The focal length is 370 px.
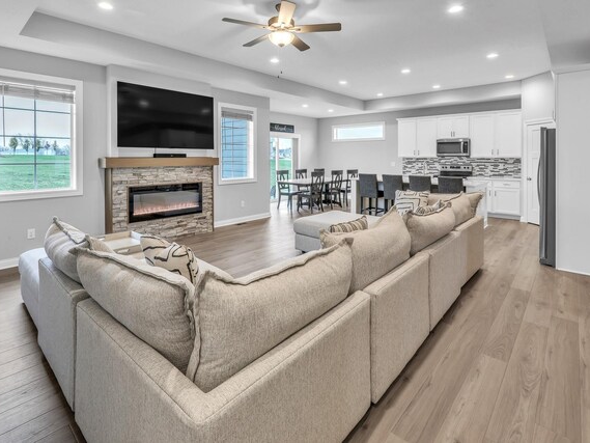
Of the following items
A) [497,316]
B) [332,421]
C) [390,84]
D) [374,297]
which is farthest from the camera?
[390,84]

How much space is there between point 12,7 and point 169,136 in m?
2.74

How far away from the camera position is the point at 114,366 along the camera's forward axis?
1256 millimetres

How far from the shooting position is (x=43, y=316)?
7.22 ft

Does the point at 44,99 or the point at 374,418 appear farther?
the point at 44,99

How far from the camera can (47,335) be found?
2.15 meters

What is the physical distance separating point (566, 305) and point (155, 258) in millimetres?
3375

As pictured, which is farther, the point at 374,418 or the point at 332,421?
the point at 374,418

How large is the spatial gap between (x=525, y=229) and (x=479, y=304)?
4189 millimetres

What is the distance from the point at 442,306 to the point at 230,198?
5244 millimetres

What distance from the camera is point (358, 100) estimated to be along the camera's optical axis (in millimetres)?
9553

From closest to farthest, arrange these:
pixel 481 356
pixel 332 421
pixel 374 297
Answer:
pixel 332 421 < pixel 374 297 < pixel 481 356

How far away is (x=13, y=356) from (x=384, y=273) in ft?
7.96

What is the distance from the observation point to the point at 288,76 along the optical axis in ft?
22.8

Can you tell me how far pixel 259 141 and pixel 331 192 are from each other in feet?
8.13

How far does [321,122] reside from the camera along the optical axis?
38.4 ft

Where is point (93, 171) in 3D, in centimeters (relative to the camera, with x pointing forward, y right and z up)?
(515, -284, 70)

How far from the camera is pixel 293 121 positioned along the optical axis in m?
10.8

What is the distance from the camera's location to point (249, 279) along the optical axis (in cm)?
123

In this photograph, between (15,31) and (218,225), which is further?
(218,225)

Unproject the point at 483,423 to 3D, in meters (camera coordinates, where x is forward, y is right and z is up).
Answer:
(1.77, 0.89, -0.96)

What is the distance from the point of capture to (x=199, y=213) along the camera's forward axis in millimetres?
6473

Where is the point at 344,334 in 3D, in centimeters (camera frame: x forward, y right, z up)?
(150, 20, -46)
